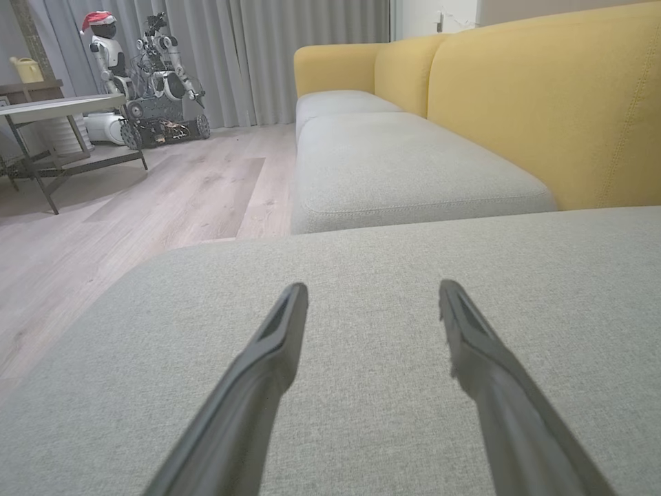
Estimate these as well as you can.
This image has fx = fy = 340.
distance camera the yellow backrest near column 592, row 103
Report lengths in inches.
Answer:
23.7 in
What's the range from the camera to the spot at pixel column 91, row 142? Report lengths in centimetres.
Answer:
311.0 cm
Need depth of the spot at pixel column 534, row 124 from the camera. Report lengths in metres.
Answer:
0.774 m
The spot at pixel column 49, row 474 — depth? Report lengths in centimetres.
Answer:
22.1 cm
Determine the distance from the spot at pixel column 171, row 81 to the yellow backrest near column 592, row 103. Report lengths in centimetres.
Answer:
320.2 cm
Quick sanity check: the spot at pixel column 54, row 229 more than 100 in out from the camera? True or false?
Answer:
False
